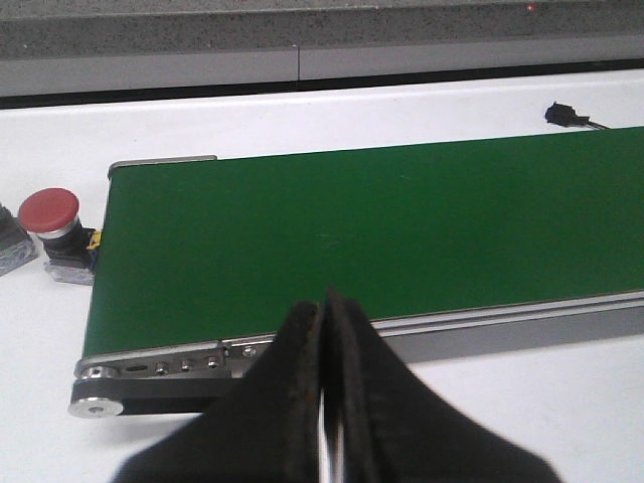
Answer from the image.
<question>Tell which is farther away: the spot at <591, 458> or the spot at <134, 83>.</question>
<answer>spot at <134, 83></answer>
<question>Tell which is farther away: the spot at <88, 53> or the spot at <339, 453>.</question>
<answer>spot at <88, 53></answer>
<question>Tell which is farther away: the spot at <304, 138> or the spot at <316, 336>.</question>
<answer>spot at <304, 138></answer>
<question>At what distance from the camera does the spot at <248, 114> appear? (Unit: mm) Leave out the unit.</question>
<answer>519</answer>
<question>distance from the spot at <88, 53> to the spot at <316, 336>? (Unit: mm) Leave out the unit.</question>
<answer>476</answer>
